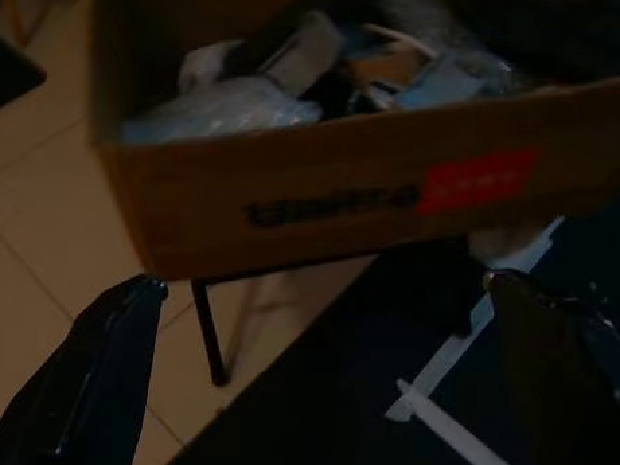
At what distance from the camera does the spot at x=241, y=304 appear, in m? I'd estimate 0.953 meters.
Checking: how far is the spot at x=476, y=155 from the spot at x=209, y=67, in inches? 11.8 inches
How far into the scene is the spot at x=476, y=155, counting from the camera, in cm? Roughly 45.0 centimeters from the viewpoint.
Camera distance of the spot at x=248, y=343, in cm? Depth: 91.2 centimeters.
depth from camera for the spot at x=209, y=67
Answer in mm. The camera is 585 millimeters from the spot at x=209, y=67.
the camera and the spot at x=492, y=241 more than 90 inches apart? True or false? false
